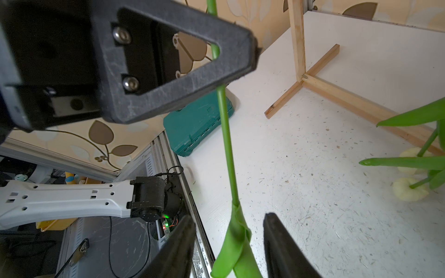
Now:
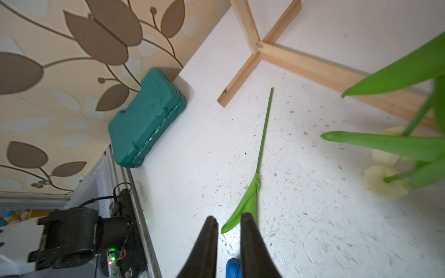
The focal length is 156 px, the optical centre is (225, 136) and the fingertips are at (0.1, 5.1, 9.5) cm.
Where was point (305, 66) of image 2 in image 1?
[342, 98]
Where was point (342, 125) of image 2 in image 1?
[368, 144]
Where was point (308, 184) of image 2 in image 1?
[339, 184]
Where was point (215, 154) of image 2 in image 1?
[260, 154]
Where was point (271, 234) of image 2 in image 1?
[307, 217]
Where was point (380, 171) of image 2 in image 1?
[406, 181]
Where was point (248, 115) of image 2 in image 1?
[290, 127]
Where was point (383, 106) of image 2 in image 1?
[400, 134]
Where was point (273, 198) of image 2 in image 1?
[310, 191]
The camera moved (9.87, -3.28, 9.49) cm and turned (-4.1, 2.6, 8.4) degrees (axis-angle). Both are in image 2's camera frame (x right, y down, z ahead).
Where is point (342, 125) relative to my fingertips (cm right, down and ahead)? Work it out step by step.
Same point in image 1: (368, 144)
Lens distortion: small
Corrected for the turn = (368, 144) rotated by (4.1, -2.6, -8.4) degrees = (355, 113)
Shift in x = 355 - 342 = 13 px
Pixels from centre = 355 - 225 = 130 px
Depth = (focal length × move right - pixels from centre × move ahead) / shift = (156 × 9.87 - 130 × 9.49) / 13 = (1539.72 - 1233.7) / 13 = 306.02 / 13 = 23.5 cm
Right of the camera ≈ 17.6 cm
Down from the camera ≈ -1.5 cm
From the fingertips = (right, down, depth) - fingertips = (17.6, -1.5, 23.5) - (0.1, 5.1, 9.5) = (17.5, -6.6, 14.0) cm
Would closing now pinch that exact spot? no
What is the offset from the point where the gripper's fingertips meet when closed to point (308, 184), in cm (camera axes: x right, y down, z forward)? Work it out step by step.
Same point in image 1: (339, 184)
Lens distortion: small
Corrected for the turn = (339, 184) rotated by (4.1, -2.6, -8.4) degrees = (332, 155)
Shift in y = 155 - 184 = -29 px
Pixels from centre = 155 - 136 = 19 px
Depth = (focal length × move down - pixels from centre × move ahead) / shift = (156 × (-3.28) - 19 × 9.49) / (-29) = (-511.68 - 180.31) / (-29) = -691.99 / (-29) = 23.9 cm
Right of the camera ≈ 12.6 cm
Down from the camera ≈ 7.0 cm
From the fingertips = (right, down, depth) - fingertips = (12.6, 7.0, 23.9) - (0.1, 5.1, 9.5) = (12.5, 1.9, 14.4) cm
Would closing now pinch that exact spot? no
